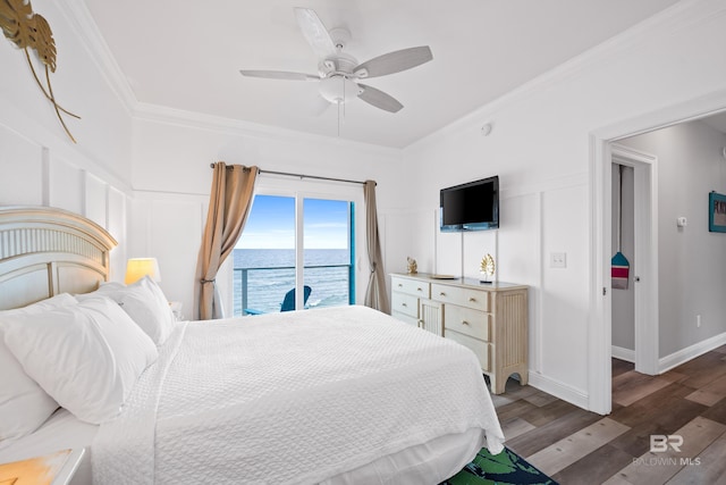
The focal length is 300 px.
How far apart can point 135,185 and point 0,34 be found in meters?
2.10

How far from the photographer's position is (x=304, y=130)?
385 centimetres

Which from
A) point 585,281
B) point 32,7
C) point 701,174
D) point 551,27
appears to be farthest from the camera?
point 701,174

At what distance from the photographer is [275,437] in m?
1.18

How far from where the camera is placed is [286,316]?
99.1 inches

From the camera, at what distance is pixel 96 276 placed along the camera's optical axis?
6.68ft

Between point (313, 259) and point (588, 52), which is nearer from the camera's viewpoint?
point (588, 52)

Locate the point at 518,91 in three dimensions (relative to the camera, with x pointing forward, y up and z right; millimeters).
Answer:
(2865, 1422, 1470)

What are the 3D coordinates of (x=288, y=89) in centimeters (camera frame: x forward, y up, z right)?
(284, 143, -69)

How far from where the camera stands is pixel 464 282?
3.21 m

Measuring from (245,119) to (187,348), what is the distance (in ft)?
8.92

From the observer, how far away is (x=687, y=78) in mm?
1906

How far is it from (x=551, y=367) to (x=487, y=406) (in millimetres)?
1425

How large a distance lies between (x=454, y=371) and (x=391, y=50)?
7.38ft

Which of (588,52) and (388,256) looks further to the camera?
(388,256)

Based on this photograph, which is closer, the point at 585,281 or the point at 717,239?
the point at 585,281

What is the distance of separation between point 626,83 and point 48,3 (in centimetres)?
361

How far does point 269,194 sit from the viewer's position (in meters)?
3.85

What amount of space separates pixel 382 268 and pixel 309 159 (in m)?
1.83

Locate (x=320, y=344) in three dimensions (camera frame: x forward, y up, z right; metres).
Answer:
(1.81, -0.61, -0.25)

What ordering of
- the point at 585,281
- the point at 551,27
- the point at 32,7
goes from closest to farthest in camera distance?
the point at 32,7
the point at 551,27
the point at 585,281

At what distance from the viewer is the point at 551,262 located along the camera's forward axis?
2.69m

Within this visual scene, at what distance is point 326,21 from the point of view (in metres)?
1.98
